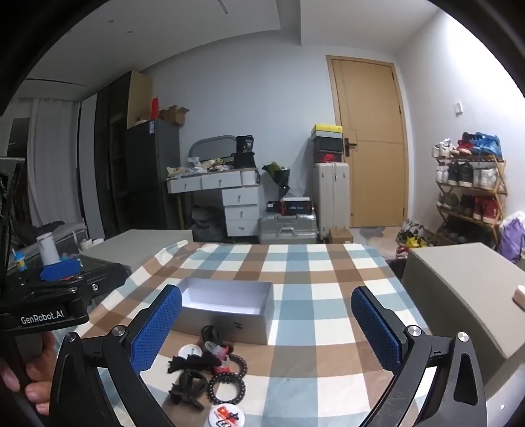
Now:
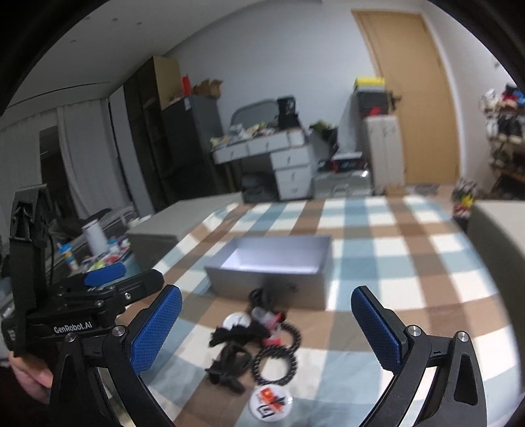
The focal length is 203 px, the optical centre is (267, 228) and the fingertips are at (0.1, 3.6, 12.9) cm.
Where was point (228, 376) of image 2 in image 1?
[188, 396]
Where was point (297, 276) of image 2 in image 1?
[241, 315]
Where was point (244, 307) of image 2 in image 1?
[195, 340]
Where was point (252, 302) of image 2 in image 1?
[203, 336]
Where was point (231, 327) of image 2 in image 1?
[187, 357]
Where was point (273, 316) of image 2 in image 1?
[223, 349]
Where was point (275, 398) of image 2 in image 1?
[230, 414]
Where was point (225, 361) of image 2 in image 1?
[185, 383]
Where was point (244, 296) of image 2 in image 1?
[196, 331]
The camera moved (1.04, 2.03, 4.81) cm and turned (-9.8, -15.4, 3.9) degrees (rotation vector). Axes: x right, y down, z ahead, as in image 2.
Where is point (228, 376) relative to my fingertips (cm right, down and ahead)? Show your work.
Match in image 1: (188, 396)
Lens distortion: too large to triangulate
Depth by eye ≈ 15.9 cm
Right of the camera ≈ -3.9 cm
Down from the camera ≈ 14.6 cm
From the fingertips = (right, down, depth) − fingertips = (-3.9, 14.6, 15.9) − (0.1, 3.6, 12.9) = (-4.0, 11.0, 3.0) cm
Between the fingers? no
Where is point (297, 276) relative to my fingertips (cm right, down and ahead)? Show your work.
Match in image 1: (241, 315)
Lens distortion: small
With the camera's turn undone = (241, 315) rotated by (9.8, 15.4, -3.9) degrees = (300, 276)
Shift in x = 300 − 297 = 3 px, too small to triangulate
Depth by eye ≈ 23.8 cm
Right of the camera = (x − centre x) × depth / focal length = (297 − 267) × 23.8 / 203 = 3.5 cm
Down from the camera = (y − centre y) × depth / focal length = (276 − 228) × 23.8 / 203 = 5.6 cm
From the fingertips = (right, down, depth) − fingertips = (3.5, 5.6, 23.8) − (0.1, 3.6, 12.9) = (3.4, 2.0, 10.9) cm
Between the fingers? no
